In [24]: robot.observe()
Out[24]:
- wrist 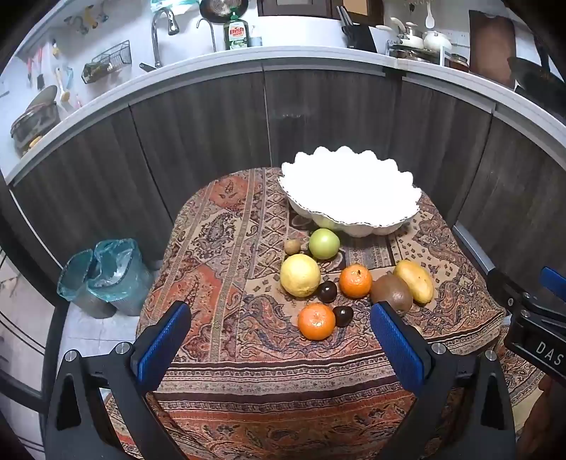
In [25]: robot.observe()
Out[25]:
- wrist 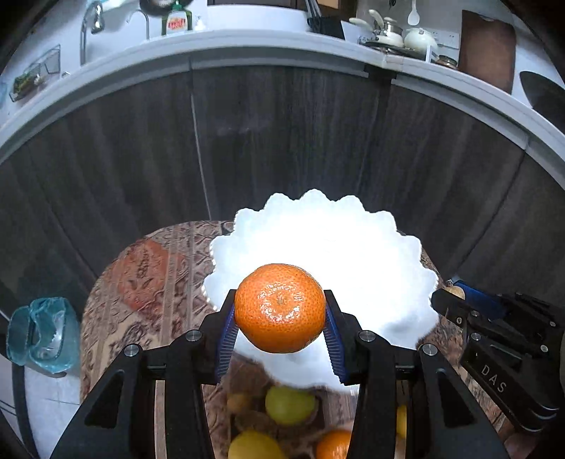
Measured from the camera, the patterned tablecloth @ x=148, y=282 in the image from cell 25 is 27.7 cm away.
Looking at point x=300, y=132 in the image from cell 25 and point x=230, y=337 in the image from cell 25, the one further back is point x=300, y=132 in the image from cell 25.
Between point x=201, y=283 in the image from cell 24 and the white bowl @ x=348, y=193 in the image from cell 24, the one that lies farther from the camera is the white bowl @ x=348, y=193 in the image from cell 24.
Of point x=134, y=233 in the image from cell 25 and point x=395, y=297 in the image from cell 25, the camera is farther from point x=134, y=233 in the image from cell 25.
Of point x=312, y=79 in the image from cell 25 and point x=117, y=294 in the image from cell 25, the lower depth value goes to point x=117, y=294 in the image from cell 25.
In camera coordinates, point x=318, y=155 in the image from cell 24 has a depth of 48.4 cm.
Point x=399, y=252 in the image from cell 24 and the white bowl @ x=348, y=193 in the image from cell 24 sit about 18.0 cm from each other.
